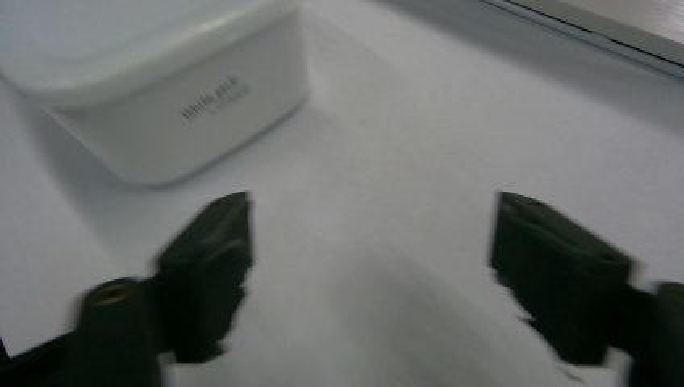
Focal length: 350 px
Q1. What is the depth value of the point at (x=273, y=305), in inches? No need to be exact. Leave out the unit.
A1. 5

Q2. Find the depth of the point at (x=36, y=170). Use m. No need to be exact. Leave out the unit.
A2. 0.17

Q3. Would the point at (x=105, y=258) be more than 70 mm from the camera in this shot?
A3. yes

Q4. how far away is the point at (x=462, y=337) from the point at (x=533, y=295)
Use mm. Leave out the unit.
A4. 53

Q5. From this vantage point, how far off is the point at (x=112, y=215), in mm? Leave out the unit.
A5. 156

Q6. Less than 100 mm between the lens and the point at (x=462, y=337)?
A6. no

